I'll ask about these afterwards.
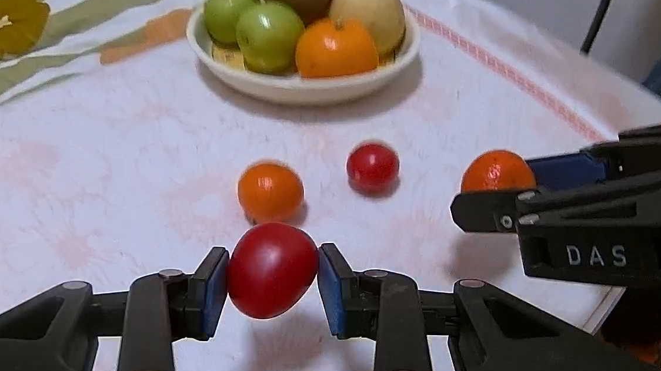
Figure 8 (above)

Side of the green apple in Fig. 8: left.
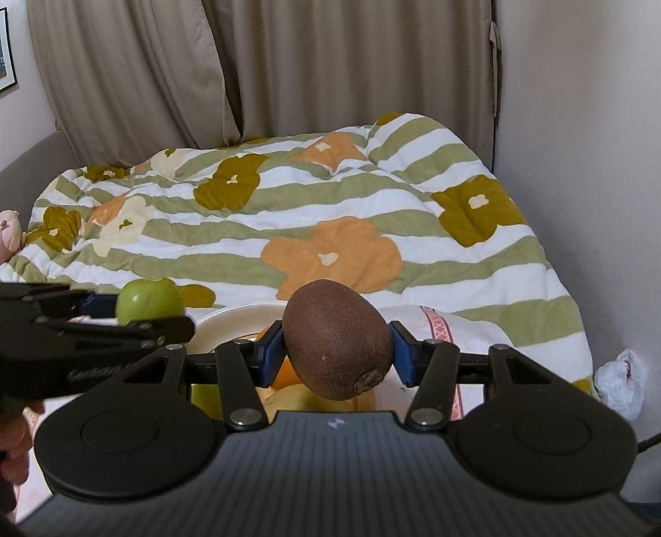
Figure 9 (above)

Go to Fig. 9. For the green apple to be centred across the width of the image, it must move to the right.
